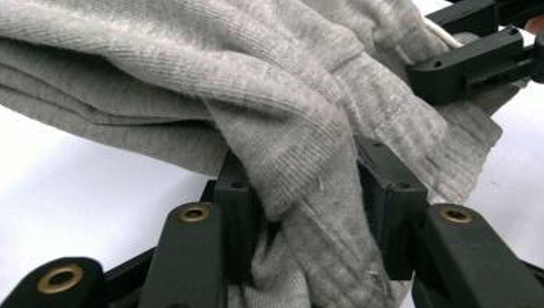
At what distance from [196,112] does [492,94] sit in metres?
0.139

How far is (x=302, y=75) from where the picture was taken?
86 millimetres

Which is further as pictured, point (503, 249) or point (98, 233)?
point (98, 233)

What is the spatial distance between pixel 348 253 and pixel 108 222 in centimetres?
18.6

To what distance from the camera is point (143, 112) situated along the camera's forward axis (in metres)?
0.094

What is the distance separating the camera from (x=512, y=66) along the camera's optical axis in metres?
0.129

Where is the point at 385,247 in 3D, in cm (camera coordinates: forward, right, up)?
(7.8, 2.7, -2.2)

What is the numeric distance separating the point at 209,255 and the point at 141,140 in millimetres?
57

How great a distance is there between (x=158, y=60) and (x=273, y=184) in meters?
0.038

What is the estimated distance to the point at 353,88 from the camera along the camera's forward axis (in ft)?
0.337

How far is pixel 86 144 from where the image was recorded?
0.256 metres

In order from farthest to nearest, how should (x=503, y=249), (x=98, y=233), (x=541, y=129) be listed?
(x=541, y=129), (x=98, y=233), (x=503, y=249)

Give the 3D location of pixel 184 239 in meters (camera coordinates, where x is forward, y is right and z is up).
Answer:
(0.064, -0.017, -0.017)

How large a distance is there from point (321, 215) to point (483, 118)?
11.9 centimetres

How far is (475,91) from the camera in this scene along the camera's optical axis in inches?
5.41

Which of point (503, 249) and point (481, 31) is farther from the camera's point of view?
point (481, 31)

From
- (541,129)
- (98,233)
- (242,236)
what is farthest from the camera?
(541,129)

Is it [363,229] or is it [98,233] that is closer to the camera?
[363,229]

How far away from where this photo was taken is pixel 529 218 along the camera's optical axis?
0.231 metres

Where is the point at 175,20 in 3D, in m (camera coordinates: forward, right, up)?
(0.083, -0.024, 0.033)

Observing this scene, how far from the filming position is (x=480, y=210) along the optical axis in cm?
23.3

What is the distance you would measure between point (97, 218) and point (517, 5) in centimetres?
25.6

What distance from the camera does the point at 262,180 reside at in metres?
0.079
